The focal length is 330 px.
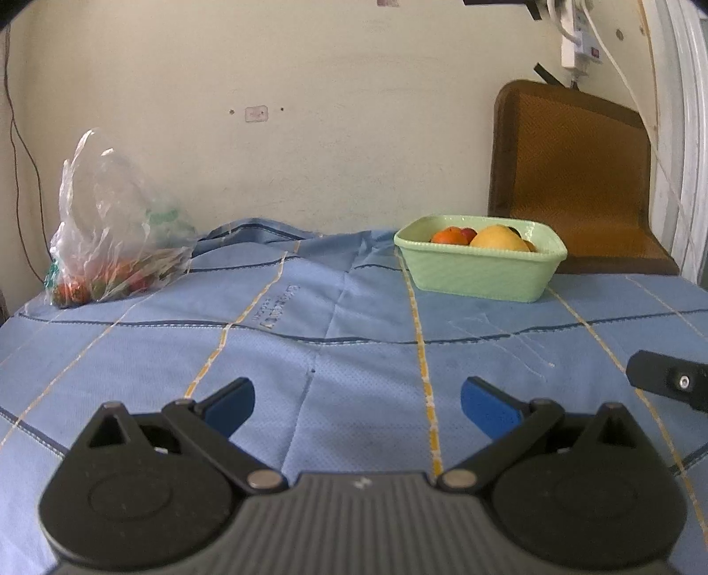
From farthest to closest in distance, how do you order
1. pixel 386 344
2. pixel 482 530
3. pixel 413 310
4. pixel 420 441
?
pixel 413 310, pixel 386 344, pixel 420 441, pixel 482 530

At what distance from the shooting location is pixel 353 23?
341 mm

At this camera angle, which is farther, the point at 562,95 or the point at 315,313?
the point at 562,95

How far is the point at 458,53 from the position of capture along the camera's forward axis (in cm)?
36.3

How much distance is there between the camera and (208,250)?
18.07 inches

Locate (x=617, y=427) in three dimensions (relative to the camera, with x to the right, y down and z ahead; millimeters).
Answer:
(75, 36, 70)

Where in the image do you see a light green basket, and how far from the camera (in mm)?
(478, 274), 288 mm

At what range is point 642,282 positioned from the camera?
323 mm

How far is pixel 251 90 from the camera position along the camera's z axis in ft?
1.257

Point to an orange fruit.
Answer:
[449,237]

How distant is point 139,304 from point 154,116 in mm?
311

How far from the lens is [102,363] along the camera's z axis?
8.55 inches

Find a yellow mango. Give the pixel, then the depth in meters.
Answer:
(500, 239), 0.283 meters

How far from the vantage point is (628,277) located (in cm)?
34.0

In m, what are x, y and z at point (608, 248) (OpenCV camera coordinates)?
(0.396, -0.090, 0.416)

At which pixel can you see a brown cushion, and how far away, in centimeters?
(571,177), 42.3 centimeters

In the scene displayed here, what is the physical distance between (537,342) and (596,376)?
0.184 feet

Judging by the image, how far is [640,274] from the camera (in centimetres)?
34.6

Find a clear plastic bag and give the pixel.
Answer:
(111, 230)

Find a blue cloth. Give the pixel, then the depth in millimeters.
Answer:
(336, 319), 277 millimeters

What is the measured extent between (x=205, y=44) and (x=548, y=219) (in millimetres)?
603

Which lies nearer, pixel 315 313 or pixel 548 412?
pixel 548 412

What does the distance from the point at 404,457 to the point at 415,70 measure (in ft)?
1.542
